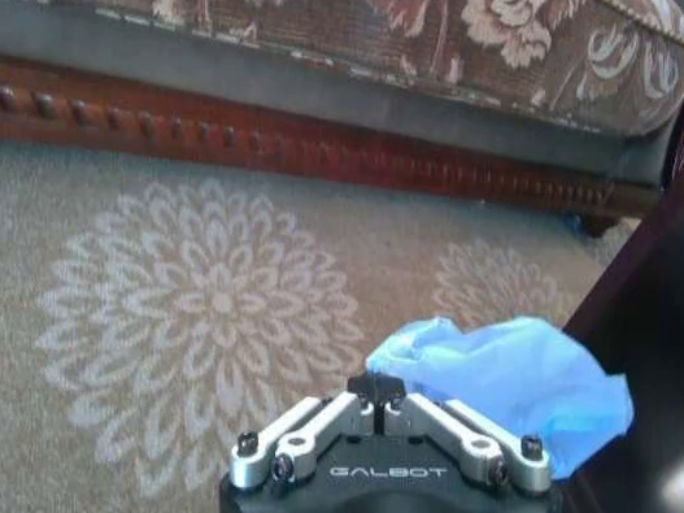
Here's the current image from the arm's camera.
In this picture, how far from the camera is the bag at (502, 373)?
approximately 22.2 centimeters

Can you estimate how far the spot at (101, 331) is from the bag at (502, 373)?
approximately 51.0 centimeters

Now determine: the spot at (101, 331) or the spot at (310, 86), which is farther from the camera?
the spot at (310, 86)

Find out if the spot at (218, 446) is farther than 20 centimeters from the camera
yes

